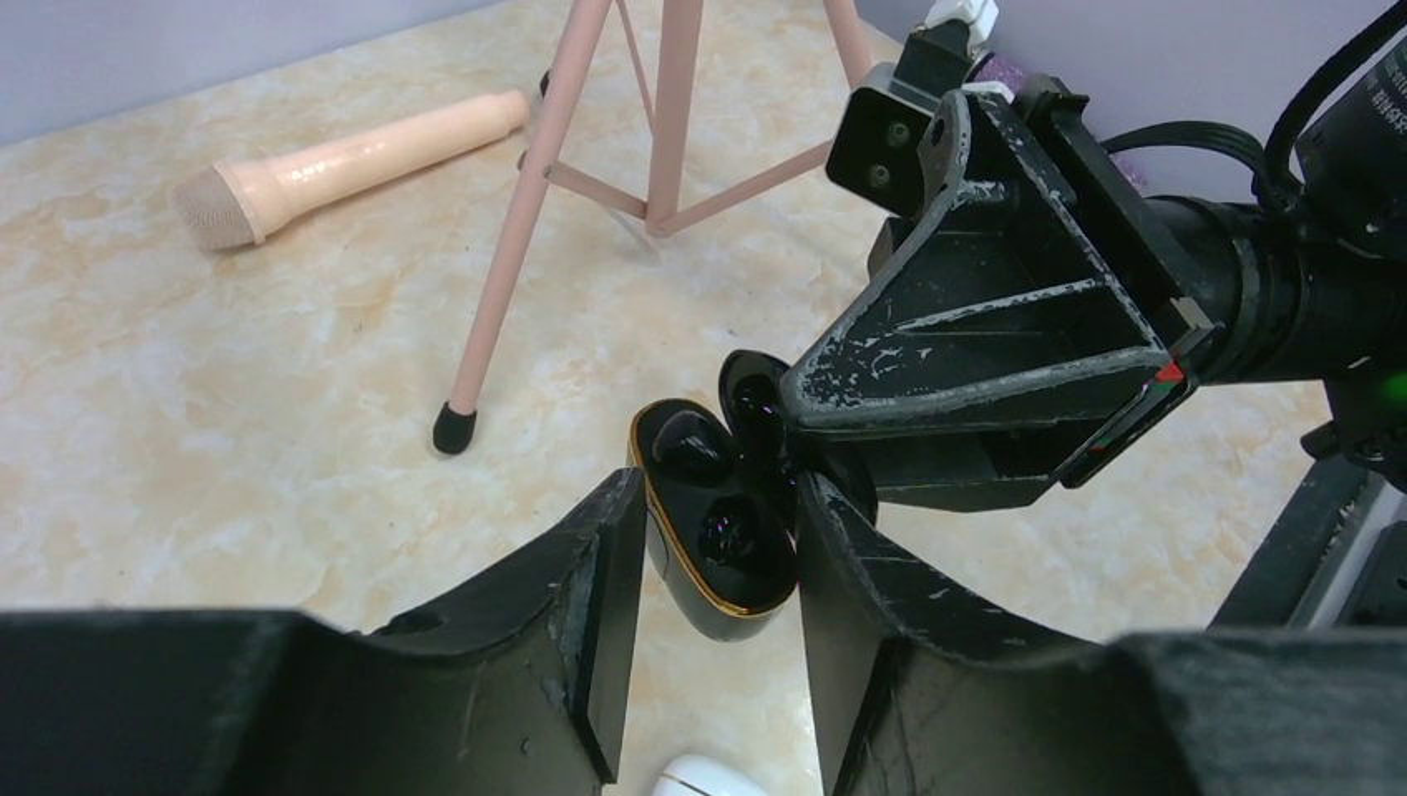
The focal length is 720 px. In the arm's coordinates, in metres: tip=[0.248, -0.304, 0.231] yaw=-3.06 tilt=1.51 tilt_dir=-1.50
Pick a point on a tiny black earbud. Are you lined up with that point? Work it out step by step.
Tiny black earbud: at (691, 448)
Going straight down, the gripper lands at: (715, 491)
Offset right in the image: about -0.005 m
Offset up in the image: about 0.008 m
Image right, in the arm's axes = (cos(yaw), sin(yaw)) = (cos(-3.06), sin(-3.06)) = (-0.997, -0.082)
Image up, in the arm's axes = (-sin(yaw), cos(yaw)) = (0.082, -0.997)
Move = offset right * image right + offset up * image up = -0.005 * (-0.997, -0.082) + 0.008 * (0.082, -0.997) = (0.006, -0.008) m
New position = tip + move = (0.248, -0.304) + (0.006, -0.008) = (0.254, -0.312) m
Distance to move = sqrt(0.006^2 + (-0.008)^2) = 0.010 m
Lined up (within 0.02 m)? 0.010 < 0.02, so yes
